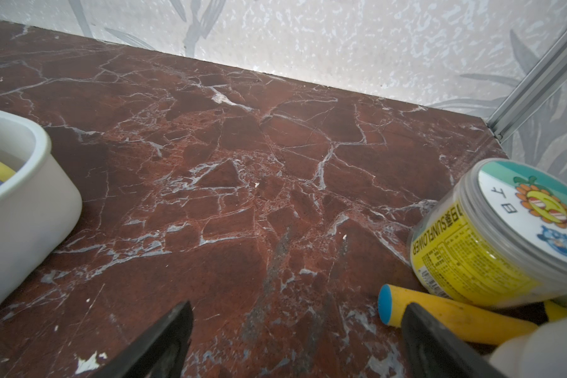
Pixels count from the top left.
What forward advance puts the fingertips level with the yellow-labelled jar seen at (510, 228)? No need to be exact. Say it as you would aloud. four centimetres
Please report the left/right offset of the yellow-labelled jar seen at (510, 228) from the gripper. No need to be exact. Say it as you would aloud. twelve centimetres right
